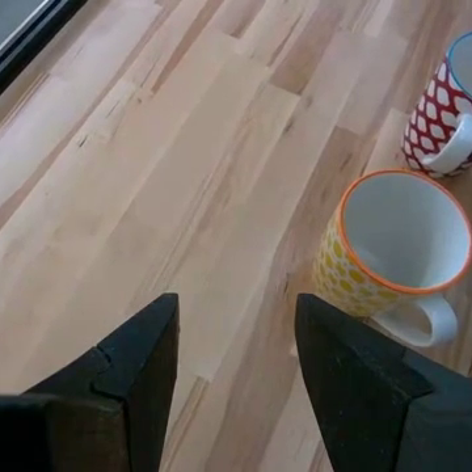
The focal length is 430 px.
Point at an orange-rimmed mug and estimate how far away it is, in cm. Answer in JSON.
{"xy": [395, 251], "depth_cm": 33.5}
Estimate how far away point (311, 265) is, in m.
0.366
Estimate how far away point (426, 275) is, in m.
0.294
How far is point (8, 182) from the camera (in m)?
0.391
